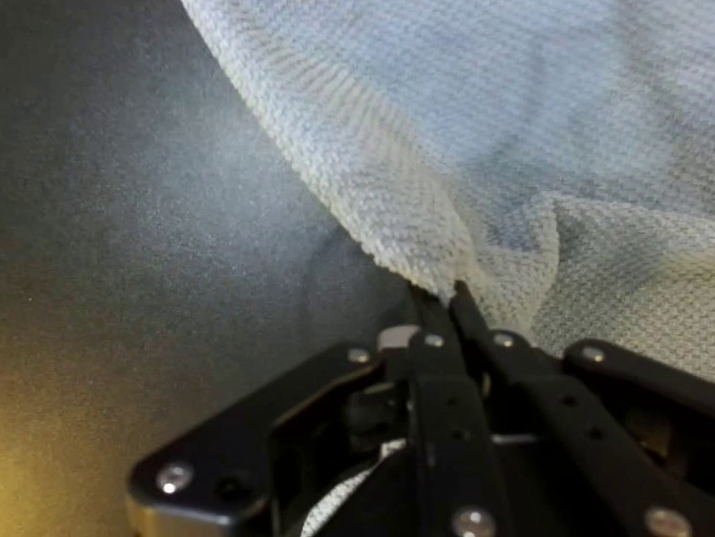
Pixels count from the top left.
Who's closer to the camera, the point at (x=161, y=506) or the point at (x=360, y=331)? point at (x=161, y=506)
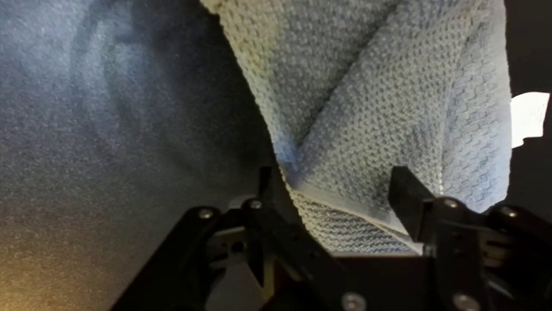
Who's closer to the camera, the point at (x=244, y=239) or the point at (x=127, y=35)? point at (x=244, y=239)
